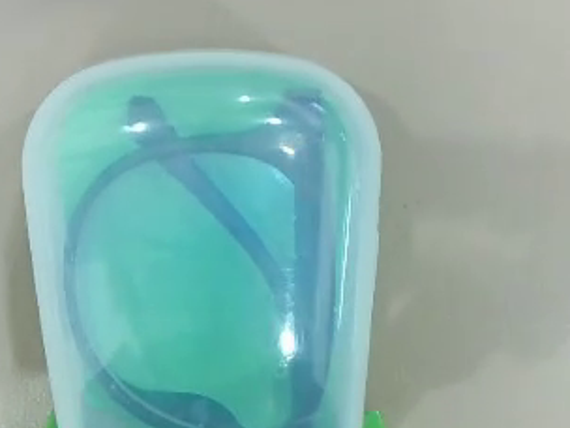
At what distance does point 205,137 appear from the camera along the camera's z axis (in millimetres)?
110

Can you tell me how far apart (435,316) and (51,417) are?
90mm

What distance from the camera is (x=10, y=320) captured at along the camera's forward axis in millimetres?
140

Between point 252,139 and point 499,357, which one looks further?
point 499,357

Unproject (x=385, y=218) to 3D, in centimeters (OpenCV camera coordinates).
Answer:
(2.2, 0.1, 14.4)

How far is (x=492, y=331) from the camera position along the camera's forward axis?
0.155 metres

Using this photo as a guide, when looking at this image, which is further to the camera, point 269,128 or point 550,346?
point 550,346

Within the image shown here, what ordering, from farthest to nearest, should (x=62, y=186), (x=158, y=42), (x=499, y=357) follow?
1. (x=499, y=357)
2. (x=158, y=42)
3. (x=62, y=186)

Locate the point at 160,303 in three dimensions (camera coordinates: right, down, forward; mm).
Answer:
(-21, 15, 112)

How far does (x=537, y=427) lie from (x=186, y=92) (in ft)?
0.411

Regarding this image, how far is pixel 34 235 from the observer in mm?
111

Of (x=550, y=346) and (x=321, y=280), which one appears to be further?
(x=550, y=346)

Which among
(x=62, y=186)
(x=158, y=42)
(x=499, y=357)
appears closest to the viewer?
(x=62, y=186)

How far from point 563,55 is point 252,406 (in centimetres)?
10.0

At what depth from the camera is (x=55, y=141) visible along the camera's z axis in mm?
109

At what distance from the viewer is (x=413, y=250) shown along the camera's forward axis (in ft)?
0.483

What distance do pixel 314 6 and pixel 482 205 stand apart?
0.057 m

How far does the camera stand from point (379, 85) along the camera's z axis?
137 millimetres

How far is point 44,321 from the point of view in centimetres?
11.2

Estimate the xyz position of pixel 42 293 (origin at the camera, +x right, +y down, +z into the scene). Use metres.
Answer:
(-0.042, 0.013, 0.112)

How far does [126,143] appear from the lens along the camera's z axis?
10.9cm
